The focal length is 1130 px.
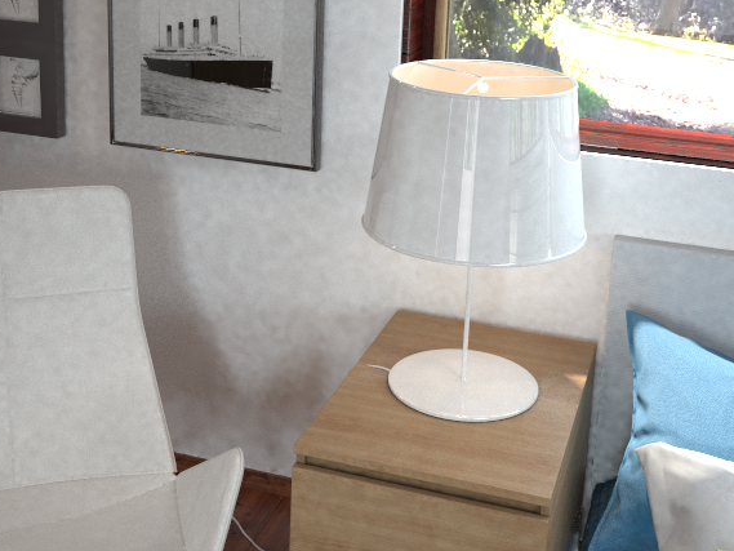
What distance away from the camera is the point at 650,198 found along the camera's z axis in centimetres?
225

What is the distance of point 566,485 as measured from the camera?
6.81 feet

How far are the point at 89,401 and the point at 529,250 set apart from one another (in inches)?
37.0

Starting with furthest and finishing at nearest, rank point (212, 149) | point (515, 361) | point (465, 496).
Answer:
point (212, 149) → point (515, 361) → point (465, 496)

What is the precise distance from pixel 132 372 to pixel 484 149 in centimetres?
89

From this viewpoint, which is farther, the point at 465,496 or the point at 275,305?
the point at 275,305

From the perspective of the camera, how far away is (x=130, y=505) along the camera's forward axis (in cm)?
217

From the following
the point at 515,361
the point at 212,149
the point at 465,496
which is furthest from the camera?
the point at 212,149

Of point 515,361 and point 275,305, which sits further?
point 275,305

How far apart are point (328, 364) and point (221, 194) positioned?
0.45 m

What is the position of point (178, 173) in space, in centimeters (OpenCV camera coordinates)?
(-43, -23, 257)

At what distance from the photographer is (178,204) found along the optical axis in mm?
2594

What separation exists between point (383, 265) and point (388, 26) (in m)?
0.52

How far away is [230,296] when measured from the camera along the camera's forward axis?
2.63 metres

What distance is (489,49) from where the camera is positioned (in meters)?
2.39

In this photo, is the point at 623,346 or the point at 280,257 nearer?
the point at 623,346

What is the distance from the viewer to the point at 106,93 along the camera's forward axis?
256 centimetres

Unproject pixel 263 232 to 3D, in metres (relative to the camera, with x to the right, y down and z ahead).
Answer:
(-0.23, -0.10, 2.55)

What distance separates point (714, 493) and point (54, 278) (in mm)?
1276

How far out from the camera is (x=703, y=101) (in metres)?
2.29

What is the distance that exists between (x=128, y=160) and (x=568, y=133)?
1141 millimetres

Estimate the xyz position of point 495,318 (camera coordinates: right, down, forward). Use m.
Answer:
(0.27, 0.09, 2.44)

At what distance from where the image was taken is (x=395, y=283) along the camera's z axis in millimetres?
2489
